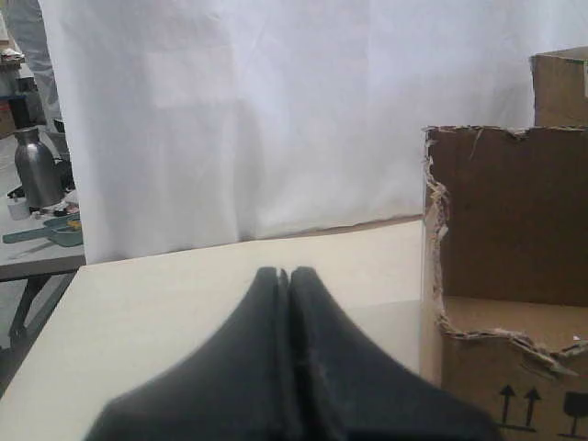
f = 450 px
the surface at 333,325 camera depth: 8.6 cm.
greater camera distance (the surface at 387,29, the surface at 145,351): The surface at 387,29.
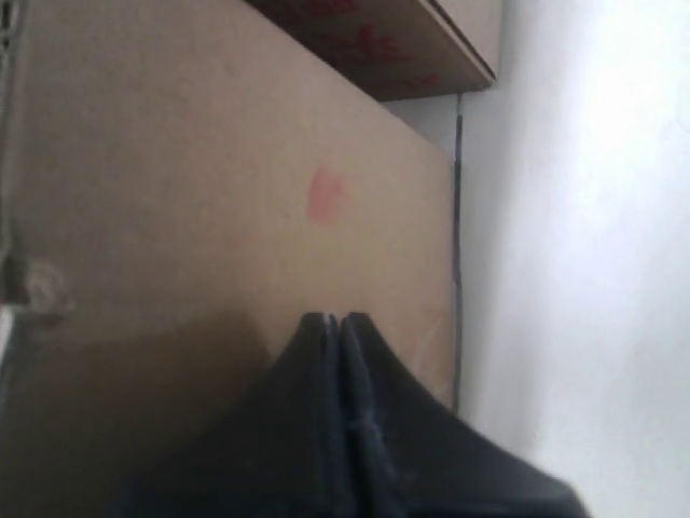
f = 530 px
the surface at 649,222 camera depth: 19.5 cm.
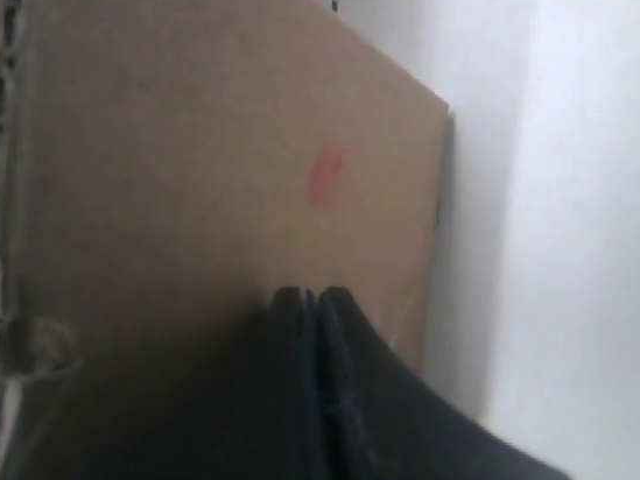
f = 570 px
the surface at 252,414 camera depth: 7.1 cm.
